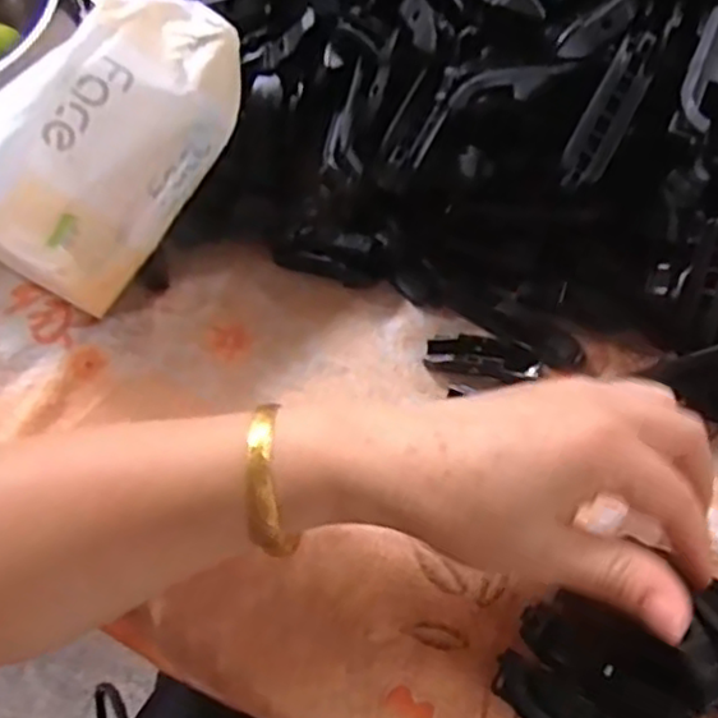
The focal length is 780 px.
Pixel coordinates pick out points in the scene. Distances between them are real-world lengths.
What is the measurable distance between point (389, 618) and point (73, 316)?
0.204 m

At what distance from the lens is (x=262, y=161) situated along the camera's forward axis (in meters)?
0.386

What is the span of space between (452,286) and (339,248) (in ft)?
0.185

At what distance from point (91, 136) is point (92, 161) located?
0.010 metres

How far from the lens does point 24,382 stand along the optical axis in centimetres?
36.4

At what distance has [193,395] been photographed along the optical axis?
0.355 meters

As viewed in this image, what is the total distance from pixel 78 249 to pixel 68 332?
4.1cm

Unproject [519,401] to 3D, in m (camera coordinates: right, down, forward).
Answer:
(0.056, 0.015, 0.262)

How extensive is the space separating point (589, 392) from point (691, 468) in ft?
0.159

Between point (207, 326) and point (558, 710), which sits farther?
point (207, 326)

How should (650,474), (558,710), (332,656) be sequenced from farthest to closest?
(332,656)
(558,710)
(650,474)

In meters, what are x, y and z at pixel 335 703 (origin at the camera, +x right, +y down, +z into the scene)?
(-0.008, 0.132, 0.293)

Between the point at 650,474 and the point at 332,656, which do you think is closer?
the point at 650,474

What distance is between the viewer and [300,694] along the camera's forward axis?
297 mm

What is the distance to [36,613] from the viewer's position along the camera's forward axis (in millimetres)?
281

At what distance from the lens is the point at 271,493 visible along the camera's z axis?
0.261m

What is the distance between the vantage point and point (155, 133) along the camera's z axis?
347 mm

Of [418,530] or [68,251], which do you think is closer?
[418,530]

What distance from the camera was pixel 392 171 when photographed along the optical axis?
1.080 ft

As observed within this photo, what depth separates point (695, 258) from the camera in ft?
1.037

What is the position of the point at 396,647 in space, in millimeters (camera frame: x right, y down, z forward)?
(16, 113, 299)

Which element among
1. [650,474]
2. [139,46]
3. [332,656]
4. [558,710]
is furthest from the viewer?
[139,46]

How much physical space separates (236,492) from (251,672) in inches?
3.36
